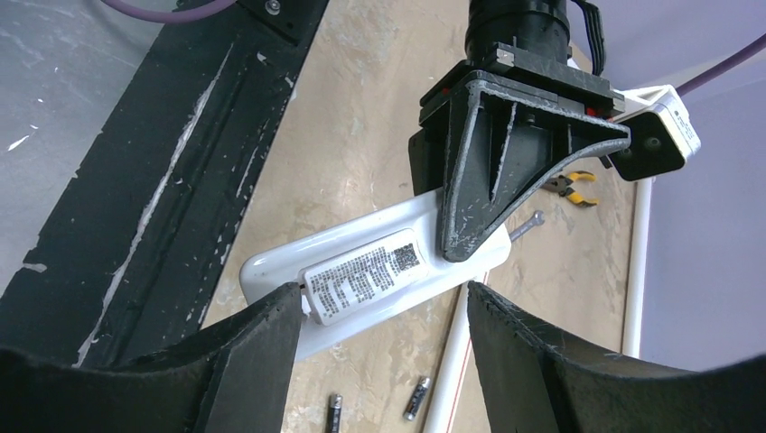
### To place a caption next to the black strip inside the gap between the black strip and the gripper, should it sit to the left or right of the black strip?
right

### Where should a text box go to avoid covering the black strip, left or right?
right

